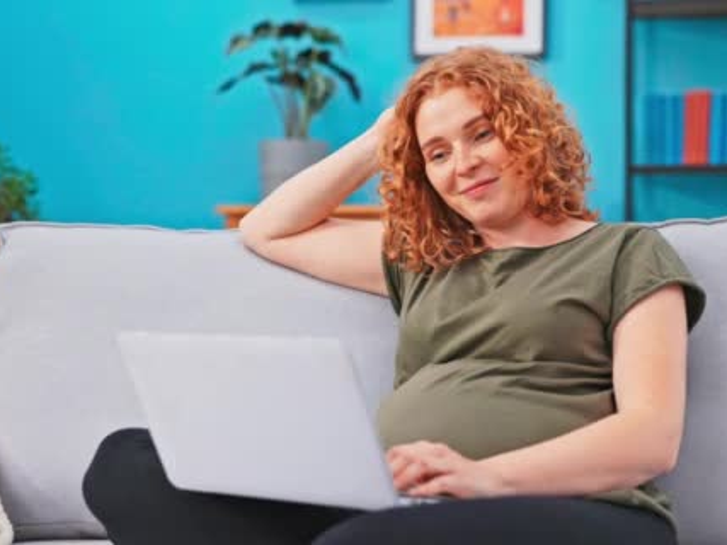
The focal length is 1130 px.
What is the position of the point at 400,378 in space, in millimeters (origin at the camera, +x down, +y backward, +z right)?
(137, -1454, 48)

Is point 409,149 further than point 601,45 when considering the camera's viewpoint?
No

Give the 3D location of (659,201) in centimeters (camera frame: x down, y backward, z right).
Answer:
(-24, -376, 99)

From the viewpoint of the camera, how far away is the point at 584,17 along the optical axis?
149 inches

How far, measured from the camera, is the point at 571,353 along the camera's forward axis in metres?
1.32

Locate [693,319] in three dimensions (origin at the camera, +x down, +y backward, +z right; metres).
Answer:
(0.06, -1.34, 0.40)

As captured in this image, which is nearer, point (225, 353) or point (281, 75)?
point (225, 353)

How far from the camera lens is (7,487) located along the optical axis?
1540mm

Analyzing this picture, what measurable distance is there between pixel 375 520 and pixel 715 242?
699 mm

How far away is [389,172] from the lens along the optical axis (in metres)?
1.53

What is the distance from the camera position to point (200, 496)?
118 centimetres

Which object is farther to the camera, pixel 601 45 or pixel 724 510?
pixel 601 45

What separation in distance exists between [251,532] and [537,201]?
1.77 feet

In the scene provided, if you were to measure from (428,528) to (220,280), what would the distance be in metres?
0.71

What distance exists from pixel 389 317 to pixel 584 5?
99.0 inches

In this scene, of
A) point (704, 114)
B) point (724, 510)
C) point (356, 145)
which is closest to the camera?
point (724, 510)

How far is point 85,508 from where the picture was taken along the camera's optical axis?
1528 millimetres

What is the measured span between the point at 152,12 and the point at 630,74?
1688 millimetres

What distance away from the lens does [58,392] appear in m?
1.58

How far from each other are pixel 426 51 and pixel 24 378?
99.7 inches

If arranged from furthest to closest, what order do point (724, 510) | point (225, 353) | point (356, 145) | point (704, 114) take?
point (704, 114) → point (356, 145) → point (724, 510) → point (225, 353)

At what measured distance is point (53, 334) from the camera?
1614mm

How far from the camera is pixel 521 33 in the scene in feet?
12.4
